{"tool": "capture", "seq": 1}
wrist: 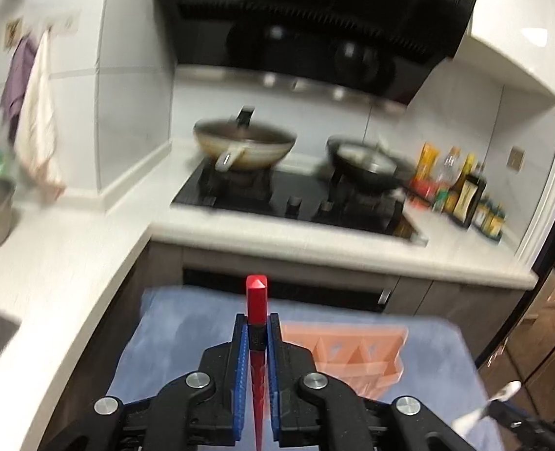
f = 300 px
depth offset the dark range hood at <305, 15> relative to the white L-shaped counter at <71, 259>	0.25 m.
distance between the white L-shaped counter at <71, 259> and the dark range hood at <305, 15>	0.90 m.
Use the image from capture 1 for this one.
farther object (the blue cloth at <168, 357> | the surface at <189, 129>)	The surface at <189, 129>.
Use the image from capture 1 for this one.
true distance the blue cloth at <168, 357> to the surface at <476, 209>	1.28 m.
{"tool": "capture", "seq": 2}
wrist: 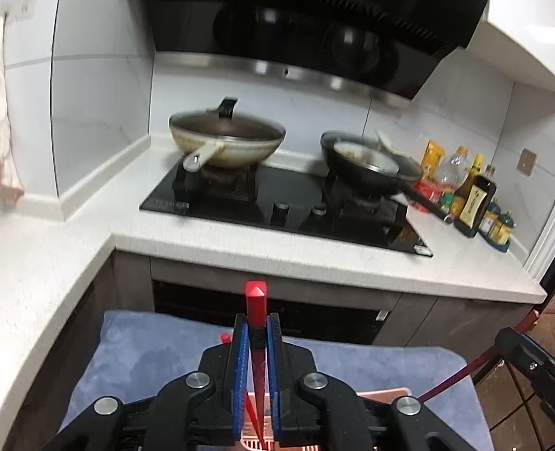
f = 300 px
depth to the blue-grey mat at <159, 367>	0.39 m.
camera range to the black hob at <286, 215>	0.73 m.
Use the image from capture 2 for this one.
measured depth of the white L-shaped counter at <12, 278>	0.37 m.
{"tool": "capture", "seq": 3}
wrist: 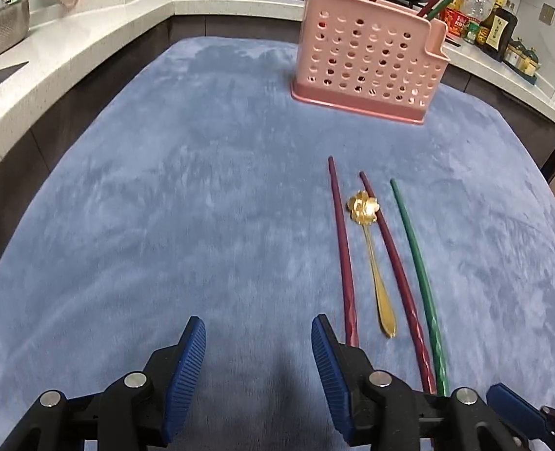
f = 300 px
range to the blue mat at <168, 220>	0.22 m.
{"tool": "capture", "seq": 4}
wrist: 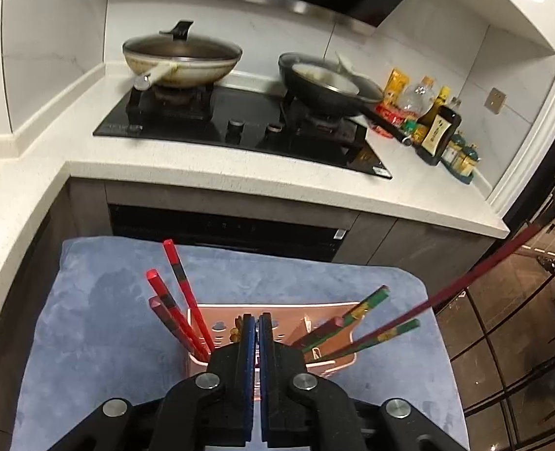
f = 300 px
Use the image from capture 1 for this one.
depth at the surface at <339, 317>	0.59 m.
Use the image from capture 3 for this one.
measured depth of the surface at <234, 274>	0.20 m.
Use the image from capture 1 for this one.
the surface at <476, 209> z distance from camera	1.10 m.
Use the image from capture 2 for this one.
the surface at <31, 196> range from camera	0.50 m.
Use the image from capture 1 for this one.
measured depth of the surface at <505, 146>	1.04 m.
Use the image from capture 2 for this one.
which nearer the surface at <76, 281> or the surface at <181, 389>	The surface at <181, 389>.
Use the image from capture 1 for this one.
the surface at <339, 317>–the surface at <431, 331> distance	0.23 m.
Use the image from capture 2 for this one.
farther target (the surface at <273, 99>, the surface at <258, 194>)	The surface at <273, 99>.
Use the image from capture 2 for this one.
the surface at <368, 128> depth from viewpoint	1.04 m.
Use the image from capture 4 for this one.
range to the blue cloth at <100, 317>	0.35 m.
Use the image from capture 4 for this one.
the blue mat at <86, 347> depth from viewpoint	0.32 m.
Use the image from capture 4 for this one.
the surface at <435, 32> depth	0.89 m.
